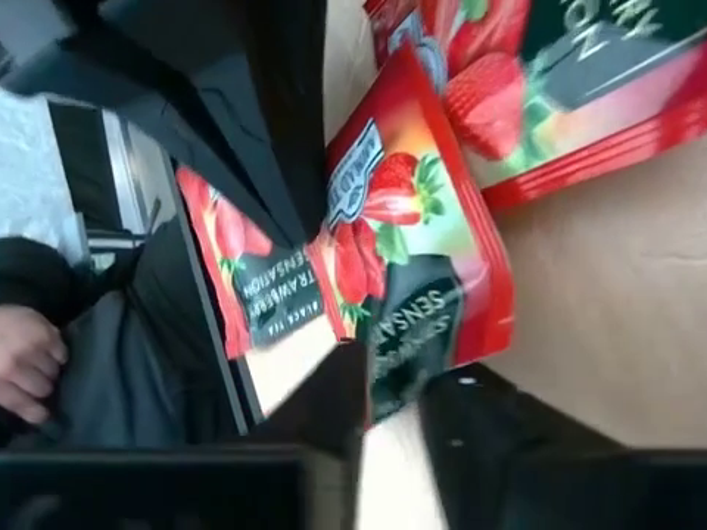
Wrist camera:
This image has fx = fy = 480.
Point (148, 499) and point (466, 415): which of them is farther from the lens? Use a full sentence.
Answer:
Checking point (148, 499) against point (466, 415), the farther from the camera turns out to be point (466, 415).
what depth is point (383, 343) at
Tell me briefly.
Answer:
Point (383, 343) appears at a camera distance of 4.0 inches.
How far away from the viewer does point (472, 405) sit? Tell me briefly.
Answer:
The camera sees point (472, 405) at a depth of 2.8 inches.
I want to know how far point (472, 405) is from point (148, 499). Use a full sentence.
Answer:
The segment joining point (472, 405) and point (148, 499) has a length of 1.9 inches.
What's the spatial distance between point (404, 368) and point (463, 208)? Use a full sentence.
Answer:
Measured point to point, point (404, 368) and point (463, 208) are 1.4 inches apart.
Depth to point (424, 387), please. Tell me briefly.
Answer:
Point (424, 387) has a depth from the camera of 3.6 inches.
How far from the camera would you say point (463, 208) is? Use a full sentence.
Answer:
As far as I can tell, point (463, 208) is 3.5 inches from the camera.
